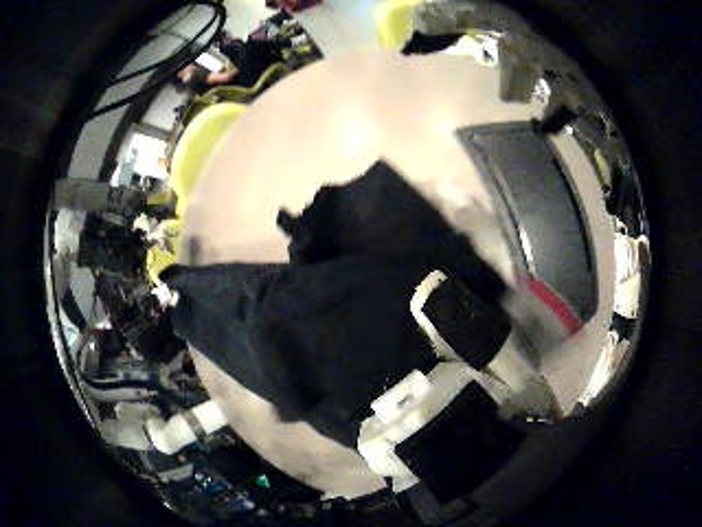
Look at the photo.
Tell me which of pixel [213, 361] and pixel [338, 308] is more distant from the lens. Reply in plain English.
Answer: Comparing pixel [338, 308] and pixel [213, 361], the more distant object is pixel [213, 361].
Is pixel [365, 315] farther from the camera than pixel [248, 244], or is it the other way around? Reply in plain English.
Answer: Of pixel [365, 315] and pixel [248, 244], the one farther from the camera is pixel [248, 244].
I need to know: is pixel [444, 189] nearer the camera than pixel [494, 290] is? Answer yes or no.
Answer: no
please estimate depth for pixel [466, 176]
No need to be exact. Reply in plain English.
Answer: Pixel [466, 176] is at a depth of 11 cm.
